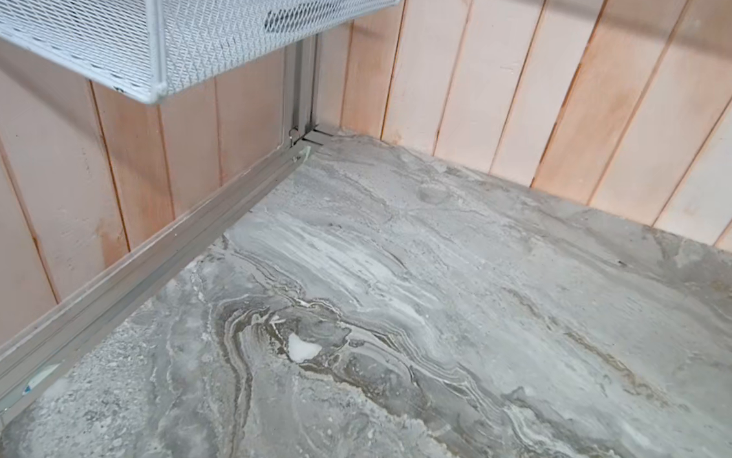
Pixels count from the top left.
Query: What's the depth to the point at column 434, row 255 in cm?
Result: 34.6
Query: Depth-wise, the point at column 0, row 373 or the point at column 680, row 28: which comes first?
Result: point at column 0, row 373
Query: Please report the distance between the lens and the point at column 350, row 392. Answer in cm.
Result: 23.5
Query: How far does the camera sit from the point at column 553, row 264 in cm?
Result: 36.1
